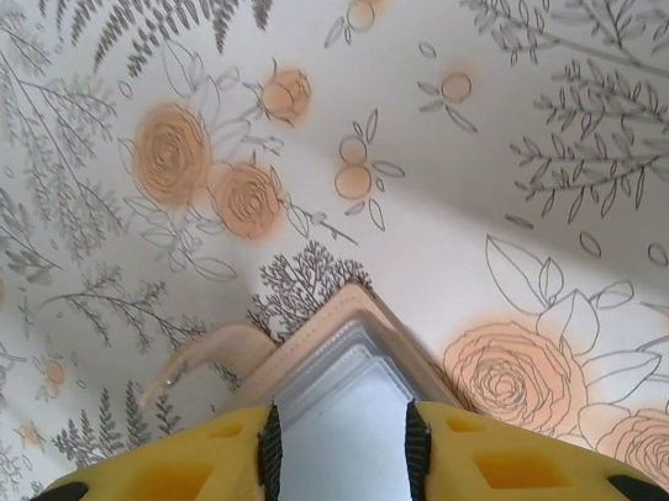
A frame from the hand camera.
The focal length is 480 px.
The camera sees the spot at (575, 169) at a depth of 0.127 meters.
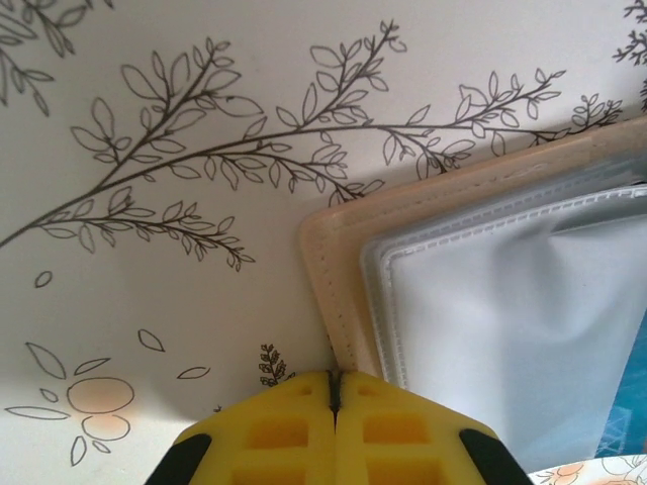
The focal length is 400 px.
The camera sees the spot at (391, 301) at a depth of 0.080 meters.
